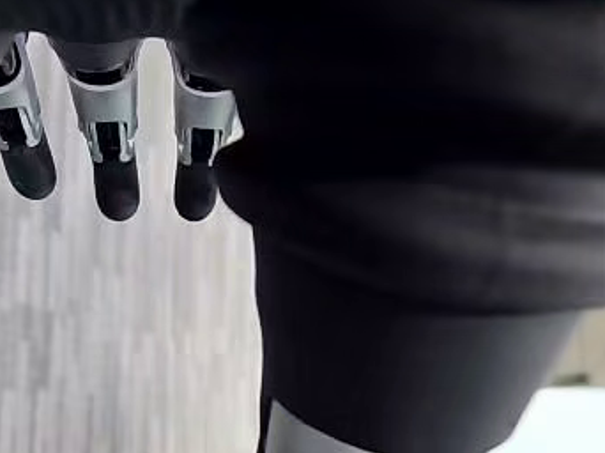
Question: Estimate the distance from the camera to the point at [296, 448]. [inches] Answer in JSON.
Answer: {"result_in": 3.0}

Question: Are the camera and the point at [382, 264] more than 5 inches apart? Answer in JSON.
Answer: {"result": false}

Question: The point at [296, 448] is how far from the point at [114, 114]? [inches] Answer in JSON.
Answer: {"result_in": 4.8}

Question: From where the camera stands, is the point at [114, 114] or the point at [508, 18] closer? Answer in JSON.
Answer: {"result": "point at [508, 18]"}

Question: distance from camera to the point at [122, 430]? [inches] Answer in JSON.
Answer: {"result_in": 44.4}

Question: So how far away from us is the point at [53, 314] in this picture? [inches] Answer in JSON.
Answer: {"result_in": 37.9}

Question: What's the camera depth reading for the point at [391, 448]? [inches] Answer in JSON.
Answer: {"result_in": 2.9}

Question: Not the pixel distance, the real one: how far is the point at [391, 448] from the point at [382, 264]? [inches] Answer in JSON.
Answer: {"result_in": 1.1}

